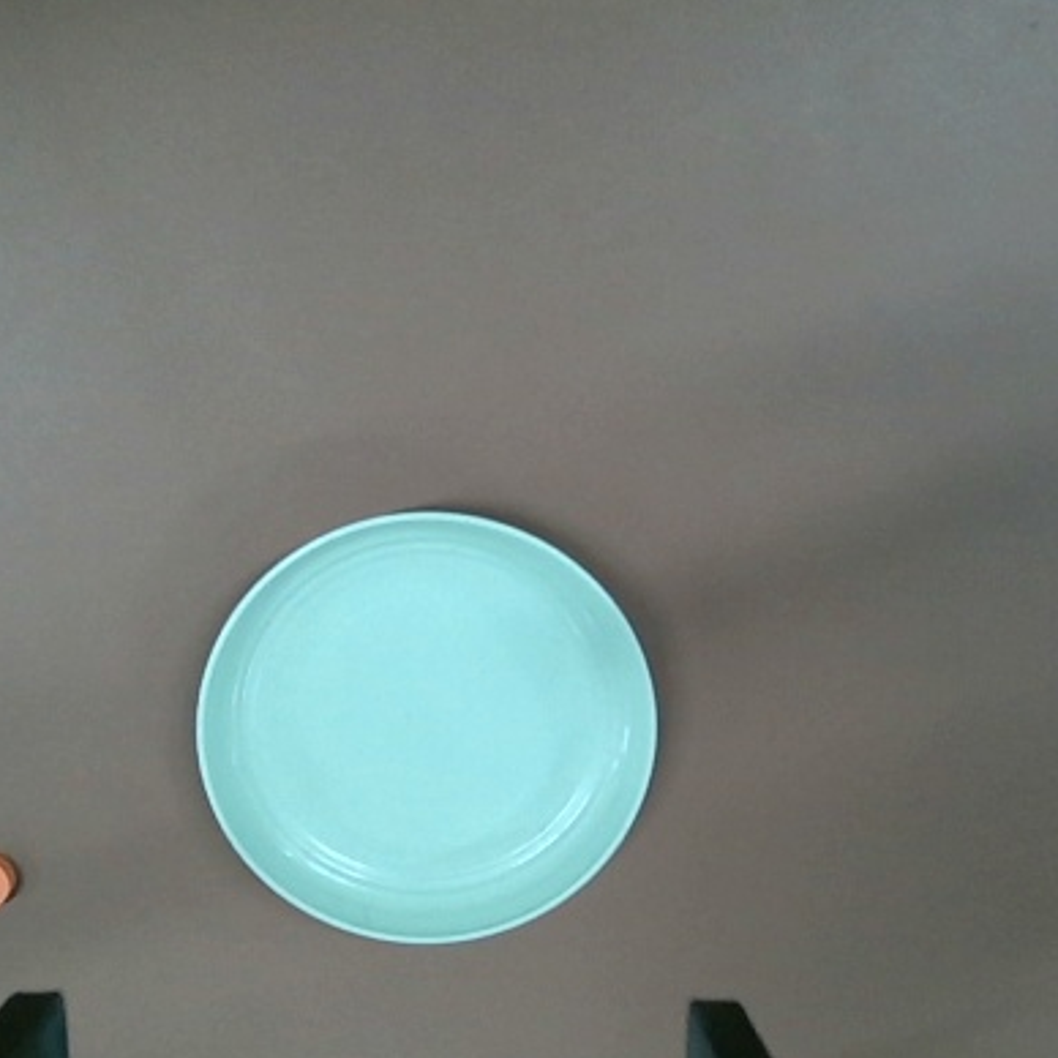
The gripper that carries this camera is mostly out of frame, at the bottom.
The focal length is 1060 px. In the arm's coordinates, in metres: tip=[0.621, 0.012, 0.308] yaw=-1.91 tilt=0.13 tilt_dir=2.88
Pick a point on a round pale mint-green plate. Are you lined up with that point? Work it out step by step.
Round pale mint-green plate: at (429, 704)
Going straight down, the gripper lands at: (417, 606)
Gap right in the image ≈ 0.005 m
Gap up in the image ≈ -0.046 m
Image right, in the arm's axes = (cos(yaw), sin(yaw)) = (cos(-1.91), sin(-1.91)) = (-0.333, -0.943)
Image up, in the arm's axes = (-sin(yaw), cos(yaw)) = (0.943, -0.333)
Move = gap right · image right + gap up · image up = 0.005 · (-0.333, -0.943) + (-0.046) · (0.943, -0.333) = (-0.045, 0.011) m
New position = tip + move = (0.621, 0.012) + (-0.045, 0.011) = (0.576, 0.023) m
Distance to move = √((-0.045)² + 0.011²) = 0.046 m
Lined up (within 0.02 m)? 0.046 ≥ 0.02, so no
